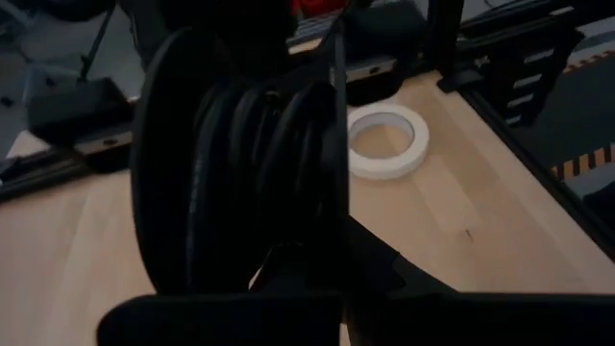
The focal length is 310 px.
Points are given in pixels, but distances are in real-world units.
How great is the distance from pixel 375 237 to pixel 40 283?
18.03 inches

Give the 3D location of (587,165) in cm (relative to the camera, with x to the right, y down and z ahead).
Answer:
(98.8, -3.4, 109.2)

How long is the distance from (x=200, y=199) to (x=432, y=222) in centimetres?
28.6

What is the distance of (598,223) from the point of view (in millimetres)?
278

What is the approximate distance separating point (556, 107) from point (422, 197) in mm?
1353

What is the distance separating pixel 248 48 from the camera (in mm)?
165

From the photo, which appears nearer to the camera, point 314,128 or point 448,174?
point 314,128

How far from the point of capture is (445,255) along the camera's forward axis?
294mm

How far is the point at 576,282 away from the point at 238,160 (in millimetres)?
312

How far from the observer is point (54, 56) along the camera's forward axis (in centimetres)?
258.4

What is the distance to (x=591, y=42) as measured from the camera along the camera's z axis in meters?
1.502

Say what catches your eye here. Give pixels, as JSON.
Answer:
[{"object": "coiled cord", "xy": [251, 163]}]

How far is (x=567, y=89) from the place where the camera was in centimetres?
133.9

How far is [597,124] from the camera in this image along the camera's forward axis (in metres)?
1.197

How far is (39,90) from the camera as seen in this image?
2.333 meters

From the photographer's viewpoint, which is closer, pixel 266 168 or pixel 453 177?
pixel 266 168

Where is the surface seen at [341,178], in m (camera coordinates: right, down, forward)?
(0.009, 0.001, 0.085)

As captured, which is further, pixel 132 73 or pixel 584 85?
pixel 132 73
